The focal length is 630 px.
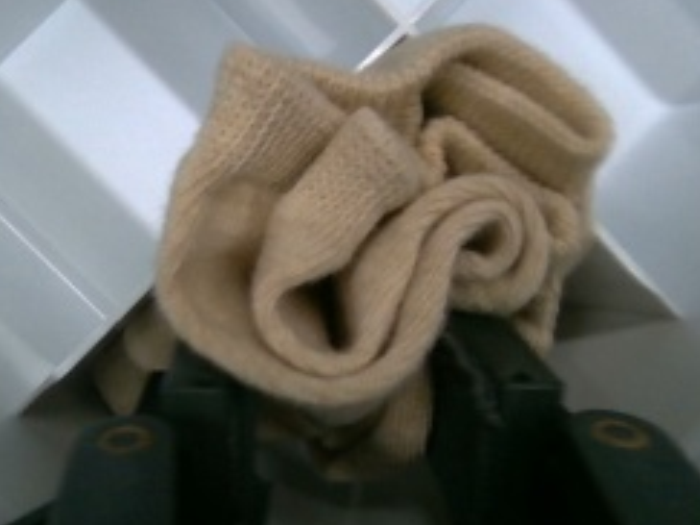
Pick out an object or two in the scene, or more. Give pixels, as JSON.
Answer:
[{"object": "rolled beige sock", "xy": [387, 240]}]

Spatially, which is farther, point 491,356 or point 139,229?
point 139,229

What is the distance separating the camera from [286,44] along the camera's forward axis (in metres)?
0.138

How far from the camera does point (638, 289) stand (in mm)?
99

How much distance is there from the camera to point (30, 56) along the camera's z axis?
13.1 cm

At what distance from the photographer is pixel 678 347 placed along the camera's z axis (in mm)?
95

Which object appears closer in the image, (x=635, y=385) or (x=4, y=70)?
(x=635, y=385)

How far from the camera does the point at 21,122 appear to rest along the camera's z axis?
13.1cm

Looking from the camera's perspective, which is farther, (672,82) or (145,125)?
(672,82)

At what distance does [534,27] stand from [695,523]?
0.403 feet

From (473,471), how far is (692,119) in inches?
4.56

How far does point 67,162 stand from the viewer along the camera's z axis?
0.435 feet

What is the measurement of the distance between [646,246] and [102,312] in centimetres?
11.2

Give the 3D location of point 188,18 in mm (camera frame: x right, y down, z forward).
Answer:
(-36, -54, 137)

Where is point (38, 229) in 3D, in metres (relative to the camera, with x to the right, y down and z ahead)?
(-0.068, -0.007, 0.131)

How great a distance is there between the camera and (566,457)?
2.69 inches

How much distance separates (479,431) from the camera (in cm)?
7.3

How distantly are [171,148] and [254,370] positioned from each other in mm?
81
